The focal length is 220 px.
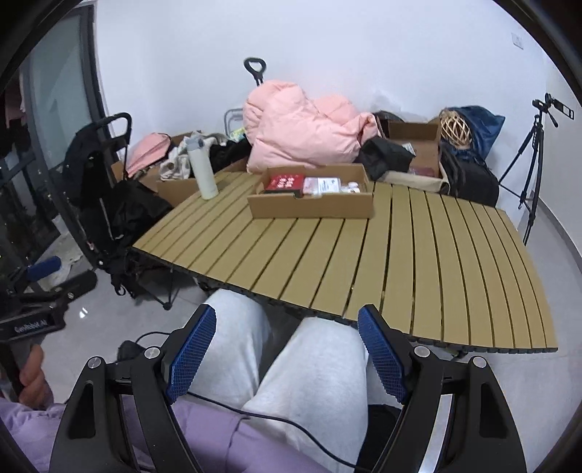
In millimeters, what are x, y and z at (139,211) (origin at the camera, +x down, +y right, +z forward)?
(-159, -675, 848)

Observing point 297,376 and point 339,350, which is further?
point 339,350

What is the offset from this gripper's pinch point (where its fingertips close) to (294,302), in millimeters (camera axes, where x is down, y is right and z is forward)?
(60, 10, 247)

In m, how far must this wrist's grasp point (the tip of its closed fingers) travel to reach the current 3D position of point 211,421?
0.180

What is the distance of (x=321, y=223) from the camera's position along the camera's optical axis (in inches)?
21.29

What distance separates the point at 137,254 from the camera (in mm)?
853

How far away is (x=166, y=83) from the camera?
1178 millimetres

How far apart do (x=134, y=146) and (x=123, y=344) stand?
1.649 metres

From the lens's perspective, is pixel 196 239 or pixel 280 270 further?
pixel 196 239

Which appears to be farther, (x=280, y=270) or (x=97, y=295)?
(x=97, y=295)

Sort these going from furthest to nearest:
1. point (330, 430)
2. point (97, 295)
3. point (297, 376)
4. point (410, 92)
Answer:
point (97, 295) → point (410, 92) → point (297, 376) → point (330, 430)

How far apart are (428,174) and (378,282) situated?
0.613 meters

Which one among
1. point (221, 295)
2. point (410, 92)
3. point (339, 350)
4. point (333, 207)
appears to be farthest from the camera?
point (410, 92)

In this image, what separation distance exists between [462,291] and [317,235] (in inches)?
13.53

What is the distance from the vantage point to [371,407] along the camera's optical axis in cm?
25.3

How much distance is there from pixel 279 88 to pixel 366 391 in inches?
41.59

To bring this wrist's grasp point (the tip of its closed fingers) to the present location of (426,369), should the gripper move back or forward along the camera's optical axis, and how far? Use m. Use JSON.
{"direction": "back", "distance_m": 0.068}

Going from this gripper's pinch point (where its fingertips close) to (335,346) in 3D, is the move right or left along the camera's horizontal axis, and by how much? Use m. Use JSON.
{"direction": "right", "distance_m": 0.069}

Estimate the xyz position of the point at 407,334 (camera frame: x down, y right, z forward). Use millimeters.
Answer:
(139, 189, 296)

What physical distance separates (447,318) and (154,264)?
1.036m

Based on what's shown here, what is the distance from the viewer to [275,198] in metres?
0.541

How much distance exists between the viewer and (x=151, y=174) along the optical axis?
117.5 centimetres

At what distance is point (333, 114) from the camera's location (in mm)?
905

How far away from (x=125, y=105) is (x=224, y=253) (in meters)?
1.723

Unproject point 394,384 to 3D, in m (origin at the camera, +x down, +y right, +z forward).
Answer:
(0.053, 0.041, 0.068)

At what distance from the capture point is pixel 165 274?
44.90 inches

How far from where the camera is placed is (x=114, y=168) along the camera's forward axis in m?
1.251
